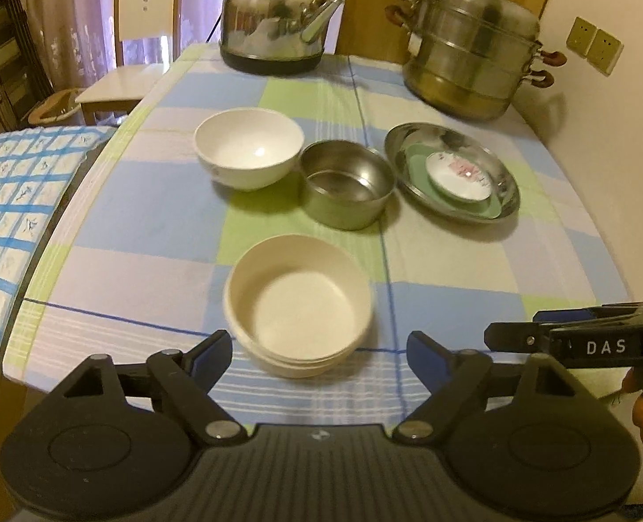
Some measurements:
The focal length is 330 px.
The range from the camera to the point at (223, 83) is 52.2 cm.
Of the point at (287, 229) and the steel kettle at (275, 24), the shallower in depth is the point at (287, 229).
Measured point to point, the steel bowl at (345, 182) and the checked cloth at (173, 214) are 21.1 cm apart.
